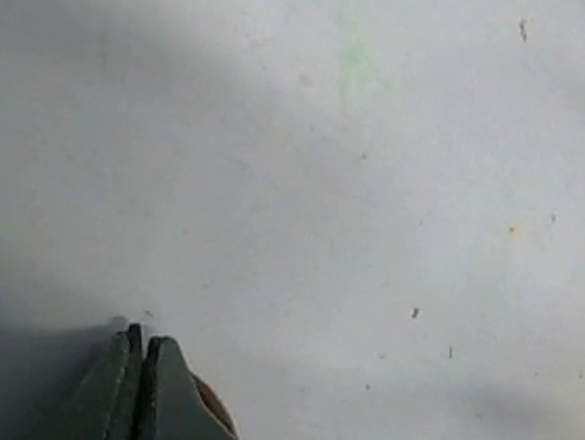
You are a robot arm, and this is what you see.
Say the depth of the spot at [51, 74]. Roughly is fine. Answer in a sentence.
I'd say 125 mm.

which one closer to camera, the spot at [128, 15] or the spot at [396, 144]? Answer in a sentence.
That's the spot at [128, 15].

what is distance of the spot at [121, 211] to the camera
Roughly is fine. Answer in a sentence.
Its depth is about 141 mm.

